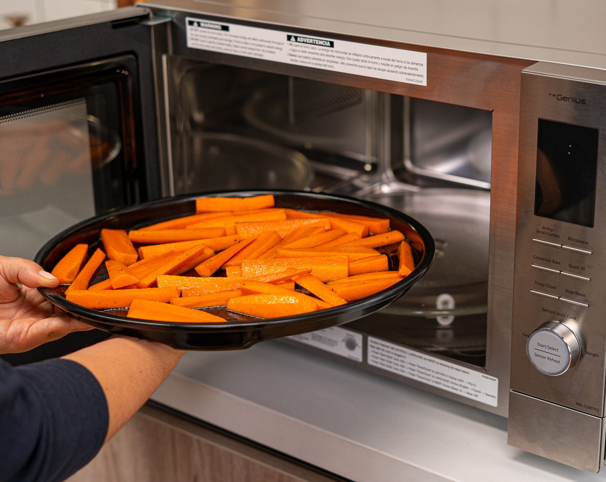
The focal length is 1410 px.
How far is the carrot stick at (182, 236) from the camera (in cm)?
134.1
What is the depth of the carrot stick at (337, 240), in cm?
130.8
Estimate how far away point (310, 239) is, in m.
1.31
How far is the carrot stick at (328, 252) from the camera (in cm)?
127.5
